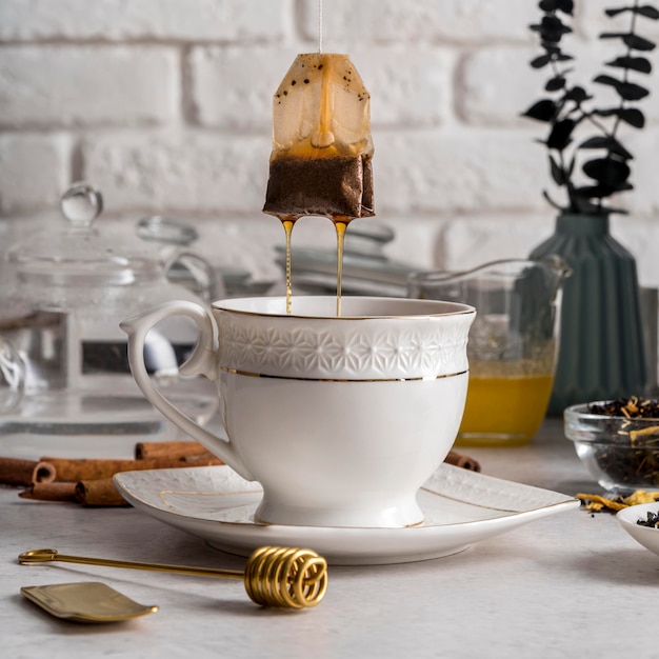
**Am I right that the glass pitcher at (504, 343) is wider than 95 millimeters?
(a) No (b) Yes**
a

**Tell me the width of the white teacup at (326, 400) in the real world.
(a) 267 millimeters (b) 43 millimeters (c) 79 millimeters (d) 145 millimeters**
c

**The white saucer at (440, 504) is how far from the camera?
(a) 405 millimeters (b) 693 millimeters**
b

